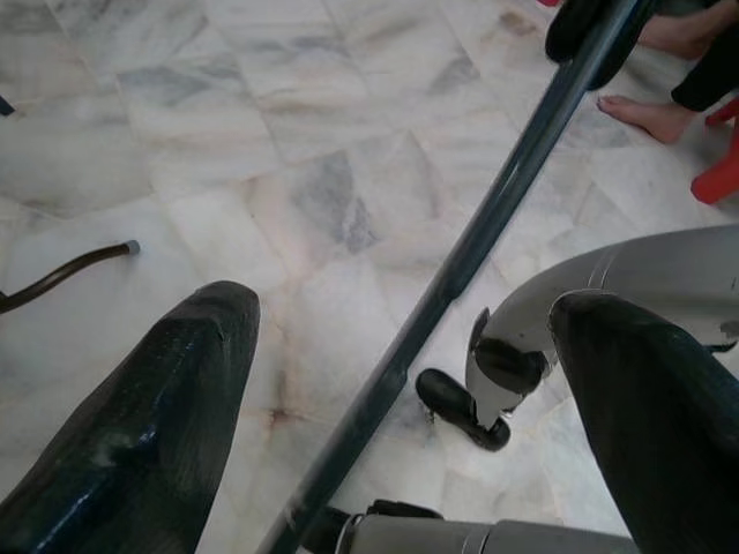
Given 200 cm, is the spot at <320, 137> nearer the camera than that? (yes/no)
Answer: Yes
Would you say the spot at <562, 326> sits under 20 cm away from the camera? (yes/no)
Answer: Yes
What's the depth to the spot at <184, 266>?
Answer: About 88.5 cm
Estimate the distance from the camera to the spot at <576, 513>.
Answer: About 80.2 cm
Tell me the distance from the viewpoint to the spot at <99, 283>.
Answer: About 85.4 cm
